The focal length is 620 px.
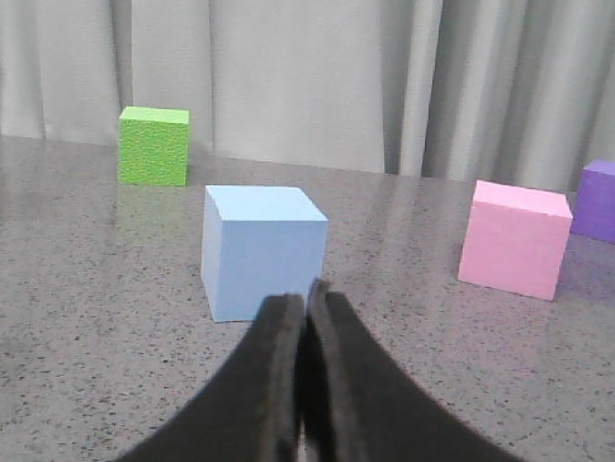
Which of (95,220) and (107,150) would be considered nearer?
(95,220)

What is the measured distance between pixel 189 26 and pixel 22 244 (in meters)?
0.322

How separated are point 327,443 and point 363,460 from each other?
16 mm

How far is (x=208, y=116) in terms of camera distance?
0.680 meters

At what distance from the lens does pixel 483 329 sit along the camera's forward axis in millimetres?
374

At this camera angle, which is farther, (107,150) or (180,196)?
(107,150)

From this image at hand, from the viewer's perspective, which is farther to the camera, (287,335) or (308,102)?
(308,102)

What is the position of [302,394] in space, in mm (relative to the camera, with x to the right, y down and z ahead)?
(-1, 28, 108)

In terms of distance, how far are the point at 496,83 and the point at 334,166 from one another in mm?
207

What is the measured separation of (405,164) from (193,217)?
12.00 inches

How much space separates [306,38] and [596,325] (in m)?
0.420

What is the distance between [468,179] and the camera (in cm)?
72.6

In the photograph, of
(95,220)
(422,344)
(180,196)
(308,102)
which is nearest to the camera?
(422,344)

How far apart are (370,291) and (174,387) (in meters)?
0.159

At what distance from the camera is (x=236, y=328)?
34.4 centimetres

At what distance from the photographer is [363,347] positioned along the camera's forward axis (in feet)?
0.318

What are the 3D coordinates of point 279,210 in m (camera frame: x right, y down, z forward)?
(-0.016, -0.012, 0.351)

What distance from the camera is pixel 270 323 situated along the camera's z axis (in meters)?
0.107

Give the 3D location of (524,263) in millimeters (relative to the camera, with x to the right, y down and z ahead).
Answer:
(144, 21, 419)

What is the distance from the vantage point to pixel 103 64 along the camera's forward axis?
2.148ft

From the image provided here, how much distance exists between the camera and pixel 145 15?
63.0cm

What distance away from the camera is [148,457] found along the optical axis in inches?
2.60

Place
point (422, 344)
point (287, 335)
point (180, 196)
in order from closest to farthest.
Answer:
point (287, 335) → point (422, 344) → point (180, 196)
